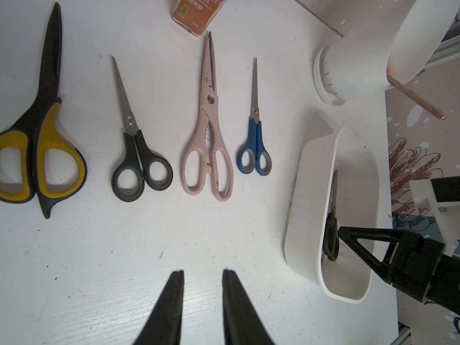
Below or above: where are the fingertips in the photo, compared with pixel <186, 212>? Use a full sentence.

The fingertips appear below pixel <186, 212> in the photo.

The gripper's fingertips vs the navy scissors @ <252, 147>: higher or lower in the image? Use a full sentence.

In the image, the gripper's fingertips appear lower than the navy scissors @ <252, 147>.

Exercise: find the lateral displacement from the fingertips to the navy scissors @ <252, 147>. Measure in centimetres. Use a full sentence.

Lining my fingers up with the navy scissors @ <252, 147> takes a sideways move of 7.1 cm right.

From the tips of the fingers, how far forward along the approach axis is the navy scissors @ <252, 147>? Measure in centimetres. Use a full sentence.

The forward distance from the fingertips along the tool axis to the navy scissors @ <252, 147> is 20.3 cm.

